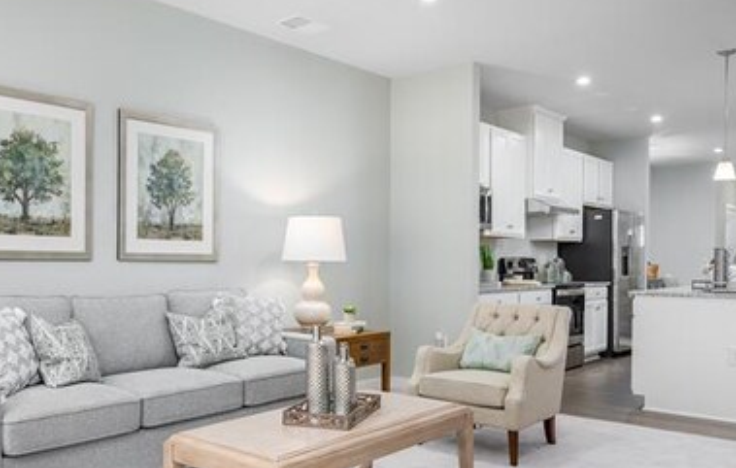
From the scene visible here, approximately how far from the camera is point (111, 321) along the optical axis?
3.63 metres

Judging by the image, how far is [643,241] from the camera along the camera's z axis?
8.77m

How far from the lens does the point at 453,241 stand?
5.67 m

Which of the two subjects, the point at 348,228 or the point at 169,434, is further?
the point at 348,228

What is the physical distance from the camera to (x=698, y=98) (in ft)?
22.6

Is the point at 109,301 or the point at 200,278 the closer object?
the point at 109,301

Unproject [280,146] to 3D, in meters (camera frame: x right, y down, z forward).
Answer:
(-0.65, -0.64, 5.13)

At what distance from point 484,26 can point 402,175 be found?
1.59m

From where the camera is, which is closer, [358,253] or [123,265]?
[123,265]

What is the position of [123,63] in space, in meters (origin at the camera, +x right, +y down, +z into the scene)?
(-1.46, -1.01, 4.10)

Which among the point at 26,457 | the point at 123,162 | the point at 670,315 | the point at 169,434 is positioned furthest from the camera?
the point at 670,315

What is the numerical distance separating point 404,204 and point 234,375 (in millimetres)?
2834

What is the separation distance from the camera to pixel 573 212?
7983mm

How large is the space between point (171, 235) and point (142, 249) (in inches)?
9.3

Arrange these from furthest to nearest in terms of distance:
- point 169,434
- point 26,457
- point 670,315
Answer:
point 670,315 > point 169,434 > point 26,457

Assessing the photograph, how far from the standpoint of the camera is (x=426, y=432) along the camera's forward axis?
278 cm

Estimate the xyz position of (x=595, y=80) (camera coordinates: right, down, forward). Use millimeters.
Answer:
(1922, -1297, 6158)

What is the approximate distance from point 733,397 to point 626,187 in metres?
4.50

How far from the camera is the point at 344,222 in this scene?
564 centimetres

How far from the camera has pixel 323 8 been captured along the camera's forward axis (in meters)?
4.47

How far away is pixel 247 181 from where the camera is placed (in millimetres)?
4874

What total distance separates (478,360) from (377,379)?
1.76 metres

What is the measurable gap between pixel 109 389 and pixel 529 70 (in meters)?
4.24
